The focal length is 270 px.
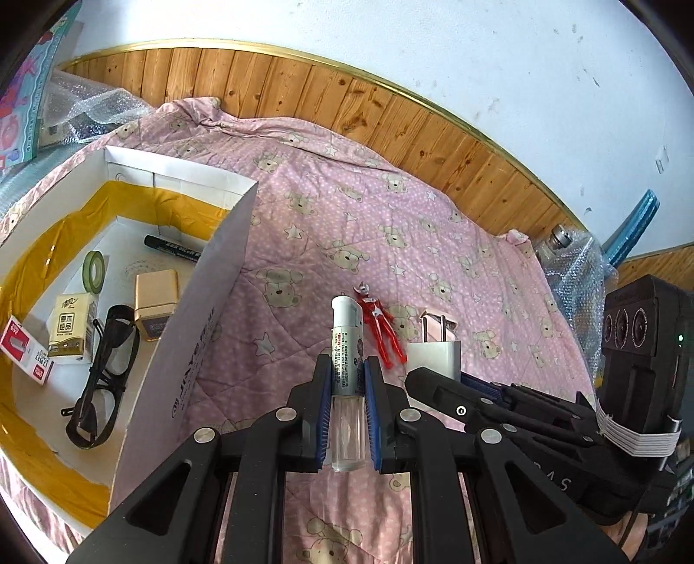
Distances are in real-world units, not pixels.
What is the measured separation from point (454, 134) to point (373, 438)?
25.36 inches

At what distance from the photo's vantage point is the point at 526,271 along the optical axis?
1.984 feet

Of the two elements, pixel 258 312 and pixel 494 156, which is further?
pixel 494 156

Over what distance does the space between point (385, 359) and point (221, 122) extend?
23.42 inches

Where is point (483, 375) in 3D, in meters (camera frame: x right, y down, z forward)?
(0.212, 0.125, 0.360)

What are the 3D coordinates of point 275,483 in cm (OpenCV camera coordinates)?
(-1.8, 4.7, 5.1)

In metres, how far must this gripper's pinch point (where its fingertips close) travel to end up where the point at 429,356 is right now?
0.056

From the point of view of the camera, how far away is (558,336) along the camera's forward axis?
51.9 centimetres

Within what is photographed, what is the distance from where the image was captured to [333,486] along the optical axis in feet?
0.670

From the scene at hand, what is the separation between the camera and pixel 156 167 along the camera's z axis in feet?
0.683

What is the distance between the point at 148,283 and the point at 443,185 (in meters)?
0.658

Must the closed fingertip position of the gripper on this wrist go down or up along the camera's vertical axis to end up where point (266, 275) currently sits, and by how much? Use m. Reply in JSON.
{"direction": "up", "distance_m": 0.058}

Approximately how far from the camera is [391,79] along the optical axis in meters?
0.426

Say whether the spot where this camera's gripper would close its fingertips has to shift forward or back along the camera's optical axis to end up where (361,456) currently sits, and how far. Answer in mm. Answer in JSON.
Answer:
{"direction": "back", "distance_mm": 22}

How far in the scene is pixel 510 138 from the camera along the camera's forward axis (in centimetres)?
48.1

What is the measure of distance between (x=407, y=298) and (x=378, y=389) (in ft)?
1.014

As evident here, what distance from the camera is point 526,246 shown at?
2.115ft

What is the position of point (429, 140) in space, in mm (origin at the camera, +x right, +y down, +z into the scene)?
(191, -358, 525)

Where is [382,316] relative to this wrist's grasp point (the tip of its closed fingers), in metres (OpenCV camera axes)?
(0.045, -0.007, 0.205)

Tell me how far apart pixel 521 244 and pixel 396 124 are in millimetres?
504

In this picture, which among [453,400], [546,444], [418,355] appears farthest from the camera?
[418,355]

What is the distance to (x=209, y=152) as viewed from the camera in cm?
41.2

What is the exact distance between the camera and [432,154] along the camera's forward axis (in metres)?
0.553

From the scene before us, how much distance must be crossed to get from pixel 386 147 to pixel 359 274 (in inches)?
14.33

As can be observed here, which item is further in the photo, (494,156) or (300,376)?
(494,156)

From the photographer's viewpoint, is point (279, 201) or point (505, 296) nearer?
point (279, 201)

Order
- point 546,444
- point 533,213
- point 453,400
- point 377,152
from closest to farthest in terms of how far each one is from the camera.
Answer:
point 546,444 < point 453,400 < point 377,152 < point 533,213
